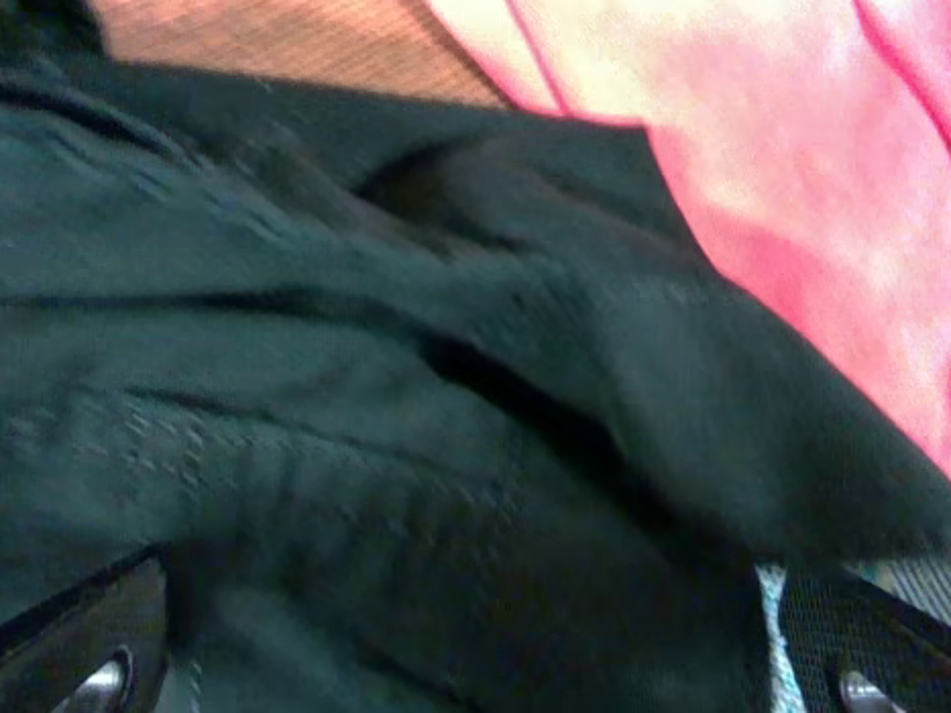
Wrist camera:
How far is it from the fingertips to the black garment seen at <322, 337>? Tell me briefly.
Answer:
Around 49 mm, I'd say.
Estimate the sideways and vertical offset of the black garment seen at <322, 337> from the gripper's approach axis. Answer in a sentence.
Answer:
You'd move 29 mm to the left and 26 mm up.
